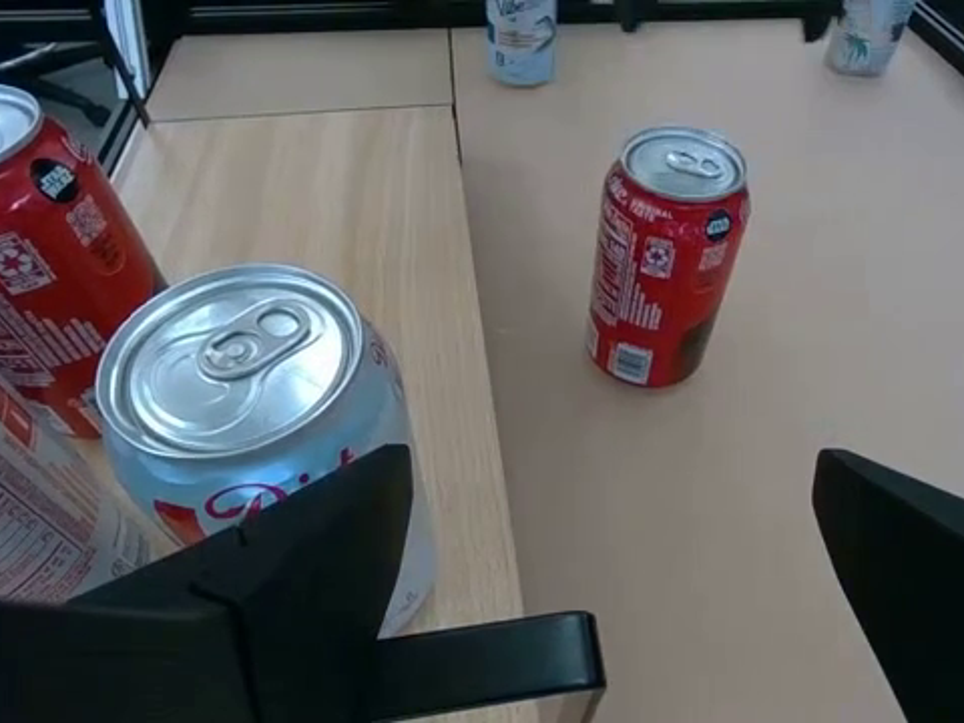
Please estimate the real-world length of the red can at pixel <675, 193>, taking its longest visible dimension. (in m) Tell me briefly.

It comes to about 0.129 meters.

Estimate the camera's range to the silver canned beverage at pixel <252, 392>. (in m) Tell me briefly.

0.143 meters from the camera.

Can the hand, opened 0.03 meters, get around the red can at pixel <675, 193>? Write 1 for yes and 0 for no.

0

